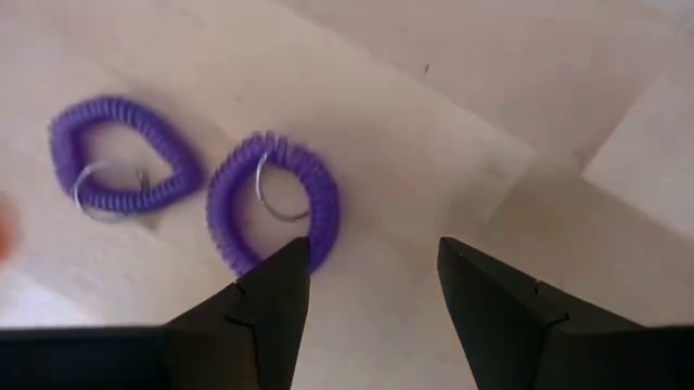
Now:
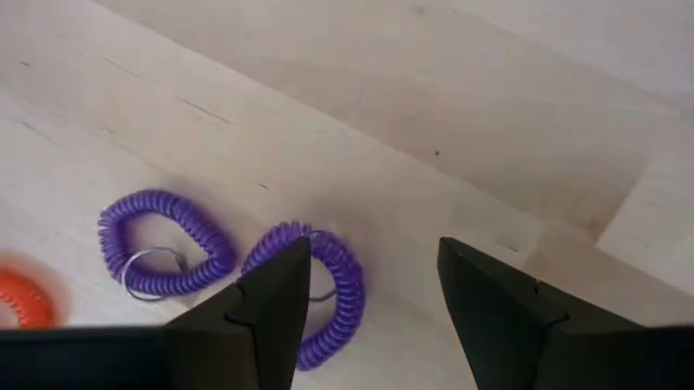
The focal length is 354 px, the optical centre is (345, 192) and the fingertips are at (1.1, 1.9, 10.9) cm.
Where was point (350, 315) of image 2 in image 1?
[323, 239]
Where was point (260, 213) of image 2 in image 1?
[230, 126]
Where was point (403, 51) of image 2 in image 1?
out of view
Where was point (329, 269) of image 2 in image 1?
[304, 187]
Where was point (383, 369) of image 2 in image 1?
[355, 299]
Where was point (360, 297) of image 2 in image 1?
[335, 220]
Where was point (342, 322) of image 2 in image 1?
[314, 244]
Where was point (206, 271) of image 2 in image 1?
[170, 189]
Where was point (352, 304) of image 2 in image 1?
[326, 227]
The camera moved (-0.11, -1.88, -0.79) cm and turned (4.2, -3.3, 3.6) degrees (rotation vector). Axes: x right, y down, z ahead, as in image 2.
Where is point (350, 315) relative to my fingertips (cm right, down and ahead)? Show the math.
In image 1: (323, 239)
Lens distortion: small
Corrected for the turn = (323, 239) rotated by (-4.2, 3.3, -3.6) degrees = (347, 266)
Disparity in y = 266 - 315 = -49 px
Pixels from centre = 266 - 192 = 74 px
Depth = (focal length · move down - pixels from centre · move ahead) / disparity = (354 · (-1.88) - 74 · (-0.79)) / (-49) = (-665.52 - (-58.46)) / (-49) = -607.06 / (-49) = 12.4 cm
Right of the camera = (x - centre x) · depth / focal length = (350 - 345) · 12.4 / 354 = 0.2 cm
Down from the camera = (y - centre y) · depth / focal length = (315 - 192) · 12.4 / 354 = 4.3 cm
From the fingertips = (right, down, depth) - fingertips = (0.2, 4.3, 12.4) - (1.1, 1.9, 10.9) = (-0.9, 2.4, 1.5) cm
Between the fingers? no
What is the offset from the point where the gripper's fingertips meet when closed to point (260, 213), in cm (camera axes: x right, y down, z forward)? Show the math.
In image 1: (230, 126)
Lens distortion: small
Corrected for the turn = (230, 126) rotated by (-4.2, 3.3, -3.6) degrees = (250, 160)
Disparity in y = 160 - 213 = -53 px
Pixels from centre = 160 - 192 = -32 px
Depth = (focal length · move down - pixels from centre · move ahead) / disparity = (354 · (-1.88) - (-32) · (-0.79)) / (-53) = (-665.52 - 25.28) / (-53) = -690.8 / (-53) = 13.0 cm
Right of the camera = (x - centre x) · depth / focal length = (260 - 345) · 13.0 / 354 = -3.1 cm
Down from the camera = (y - centre y) · depth / focal length = (213 - 192) · 13.0 / 354 = 0.8 cm
From the fingertips = (right, down, depth) - fingertips = (-3.1, 0.8, 13.0) - (1.1, 1.9, 10.9) = (-4.2, -1.1, 2.1) cm
Between the fingers? no
